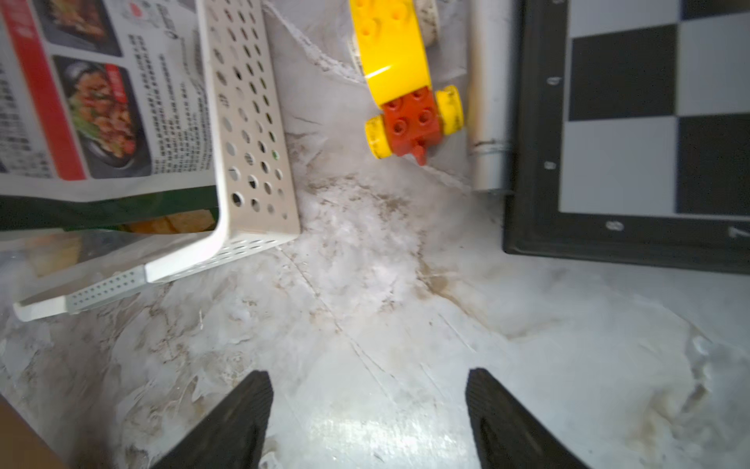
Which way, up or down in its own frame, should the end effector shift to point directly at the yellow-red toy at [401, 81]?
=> up
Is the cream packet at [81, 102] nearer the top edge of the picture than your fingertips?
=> Yes.
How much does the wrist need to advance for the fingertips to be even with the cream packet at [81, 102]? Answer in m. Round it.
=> 0.05
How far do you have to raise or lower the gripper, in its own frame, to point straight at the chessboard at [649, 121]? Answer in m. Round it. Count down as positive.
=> -0.08
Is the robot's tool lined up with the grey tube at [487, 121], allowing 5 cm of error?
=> No.
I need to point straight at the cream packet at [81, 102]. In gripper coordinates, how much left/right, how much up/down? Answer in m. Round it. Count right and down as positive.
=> (-0.12, -0.08)
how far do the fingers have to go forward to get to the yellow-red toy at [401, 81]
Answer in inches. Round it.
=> 4
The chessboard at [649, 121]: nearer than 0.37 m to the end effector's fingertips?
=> Yes.
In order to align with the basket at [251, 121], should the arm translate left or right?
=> left
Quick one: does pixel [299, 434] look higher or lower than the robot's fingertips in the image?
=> Lower.
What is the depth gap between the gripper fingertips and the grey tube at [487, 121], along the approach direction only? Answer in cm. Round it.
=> 10
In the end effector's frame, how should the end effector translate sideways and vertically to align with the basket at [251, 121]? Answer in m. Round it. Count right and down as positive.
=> (-0.08, -0.07)
